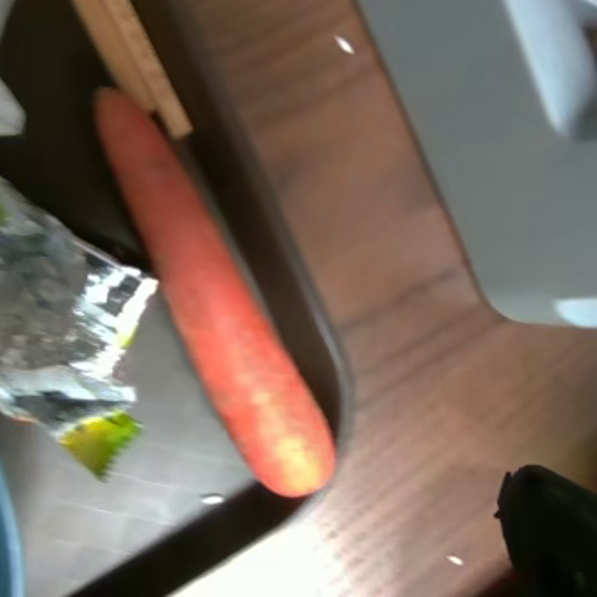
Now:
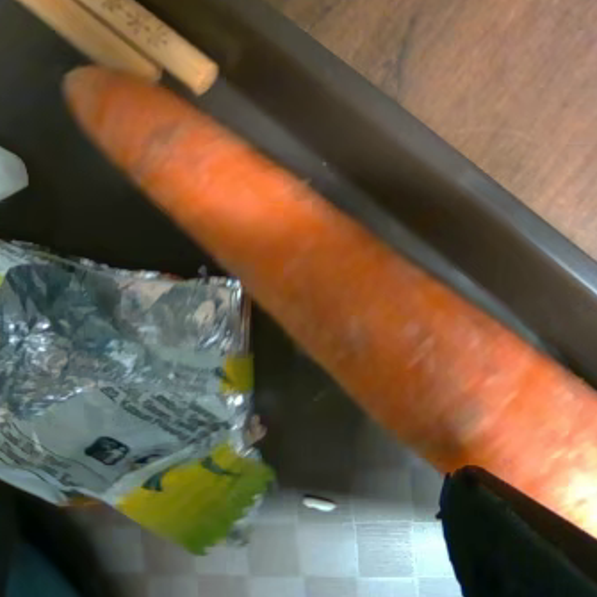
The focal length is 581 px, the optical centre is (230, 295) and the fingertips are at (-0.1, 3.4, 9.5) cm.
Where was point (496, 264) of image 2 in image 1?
[291, 314]
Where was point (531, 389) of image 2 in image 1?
[292, 386]
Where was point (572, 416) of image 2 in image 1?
[305, 405]
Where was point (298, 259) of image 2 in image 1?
[204, 274]
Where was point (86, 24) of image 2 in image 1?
[121, 57]
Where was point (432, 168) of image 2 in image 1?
[286, 249]
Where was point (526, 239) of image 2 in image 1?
[309, 306]
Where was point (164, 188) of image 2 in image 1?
[145, 198]
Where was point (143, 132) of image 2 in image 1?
[146, 159]
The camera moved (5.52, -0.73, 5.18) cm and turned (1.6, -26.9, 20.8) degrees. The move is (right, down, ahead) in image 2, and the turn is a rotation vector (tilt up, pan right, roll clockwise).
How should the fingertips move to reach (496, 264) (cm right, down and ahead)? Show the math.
Match in image 1: (291, 314)
Lens distortion: small
Corrected for the turn = (291, 314) rotated by (-1.6, 26.9, -20.8) degrees = (606, 252)
Shift in x = 606 - 496 = 110 px
Pixels from centre = 606 - 230 = 376 px
Depth = (focal length * move right - pixels from centre * move ahead) / shift = (581 * 5.52 - 376 * 5.18) / 110 = (3207.12 - 1947.68) / 110 = 1259.44 / 110 = 11.4 cm
Right of the camera = (x - centre x) * depth / focal length = (496 - 230) * 11.4 / 581 = 5.2 cm
Down from the camera = (y - centre y) * depth / focal length = (264 - 295) * 11.4 / 581 = -0.6 cm
Offset = (right, down, depth) - fingertips = (5.2, -0.6, 11.4) - (-0.1, 3.4, 9.5) = (5.3, -4.0, 1.9) cm
If I closed now, would that point be between the fingertips? no
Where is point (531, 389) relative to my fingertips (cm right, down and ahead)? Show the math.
Match in image 1: (292, 386)
Lens distortion: small
Corrected for the turn = (292, 386) rotated by (-1.6, 26.9, -20.8) degrees = (642, 332)
Shift in x = 642 - 531 = 111 px
Pixels from centre = 642 - 230 = 412 px
Depth = (focal length * move right - pixels from centre * move ahead) / shift = (581 * 5.52 - 412 * 5.18) / 111 = (3207.12 - 2134.16) / 111 = 1072.96 / 111 = 9.7 cm
Right of the camera = (x - centre x) * depth / focal length = (531 - 230) * 9.7 / 581 = 5.0 cm
Down from the camera = (y - centre y) * depth / focal length = (389 - 295) * 9.7 / 581 = 1.6 cm
Offset = (right, down, depth) - fingertips = (5.0, 1.6, 9.7) - (-0.1, 3.4, 9.5) = (5.1, -1.8, 0.2) cm
If I closed now, would that point be between the fingertips? no
